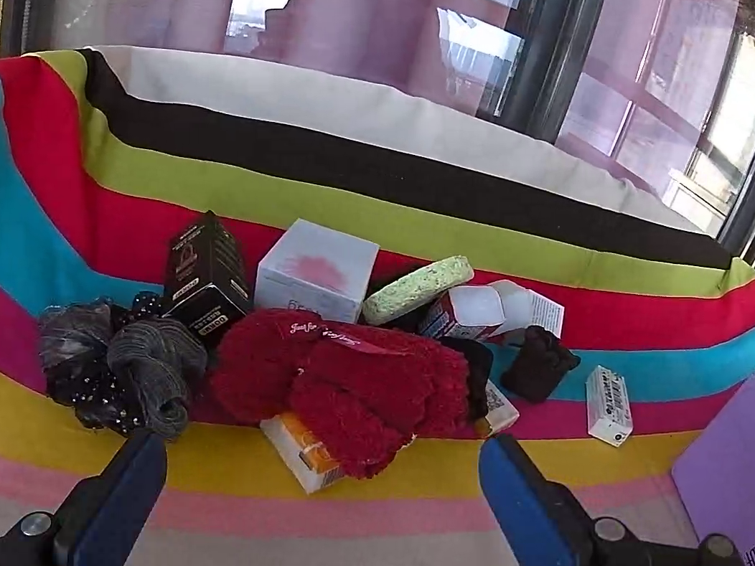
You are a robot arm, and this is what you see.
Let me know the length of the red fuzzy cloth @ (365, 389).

It's 126 millimeters long.

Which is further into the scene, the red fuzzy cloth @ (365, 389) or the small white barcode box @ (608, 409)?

It's the small white barcode box.

